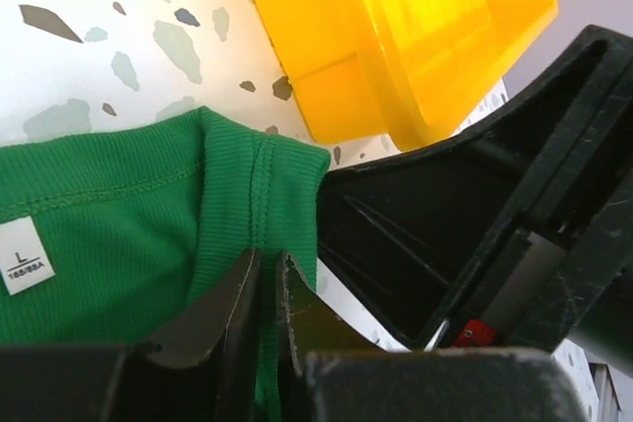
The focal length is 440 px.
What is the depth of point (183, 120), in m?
0.162
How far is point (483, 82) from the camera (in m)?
0.235
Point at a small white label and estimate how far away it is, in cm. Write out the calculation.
Location: (13, 241)
Edges: (6, 223), (32, 285)
Size in the image = √((32 − 6)² + (285 − 223)²) = 67 px
True size ≈ 1.8 cm
Depth = focal length × true size ÷ size in the image = 440 × 1.8 ÷ 67 = 11.8 cm
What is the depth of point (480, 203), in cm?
12.8
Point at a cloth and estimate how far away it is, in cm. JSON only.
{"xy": [145, 213], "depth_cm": 14.3}
